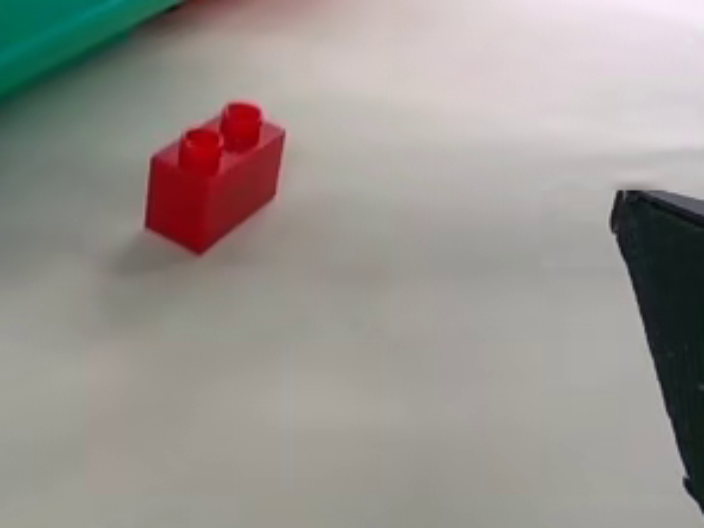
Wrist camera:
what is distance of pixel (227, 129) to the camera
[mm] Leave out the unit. 219
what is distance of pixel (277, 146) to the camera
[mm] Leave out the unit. 227
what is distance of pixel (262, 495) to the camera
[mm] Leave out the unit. 164
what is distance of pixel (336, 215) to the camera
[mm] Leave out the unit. 237
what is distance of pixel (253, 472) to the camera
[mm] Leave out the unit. 168
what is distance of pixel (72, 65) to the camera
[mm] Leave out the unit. 275
